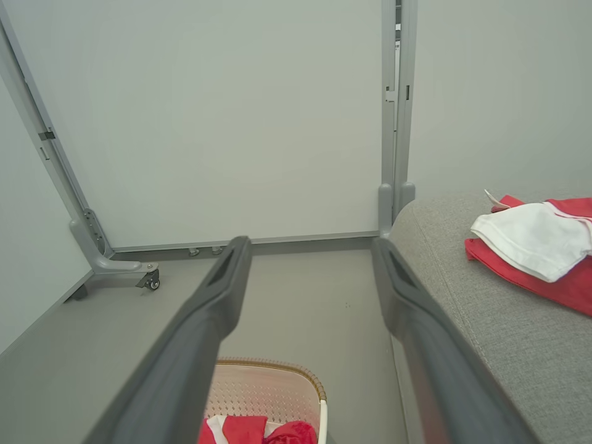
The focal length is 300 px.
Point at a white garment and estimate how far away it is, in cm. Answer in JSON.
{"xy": [542, 239], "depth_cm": 29.9}
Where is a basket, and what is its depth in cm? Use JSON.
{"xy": [260, 387], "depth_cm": 51.2}
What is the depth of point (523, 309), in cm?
28.3
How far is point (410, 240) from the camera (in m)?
0.48
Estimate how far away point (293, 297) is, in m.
0.86
